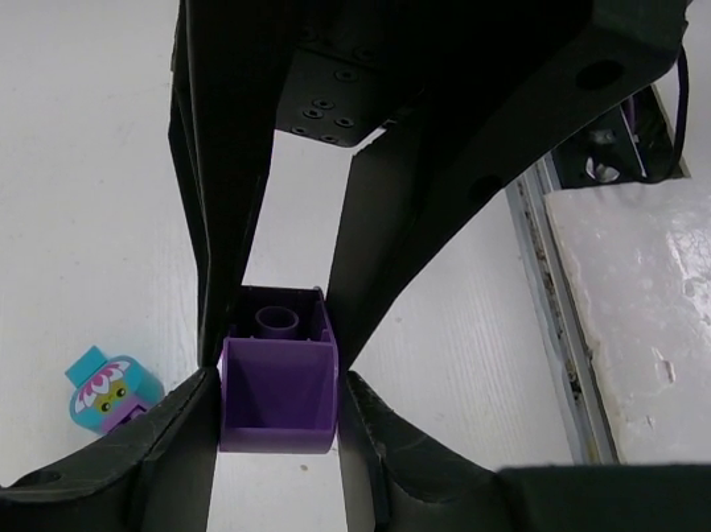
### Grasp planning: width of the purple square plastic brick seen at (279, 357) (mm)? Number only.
32

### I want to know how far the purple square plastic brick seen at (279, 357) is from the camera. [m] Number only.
0.145

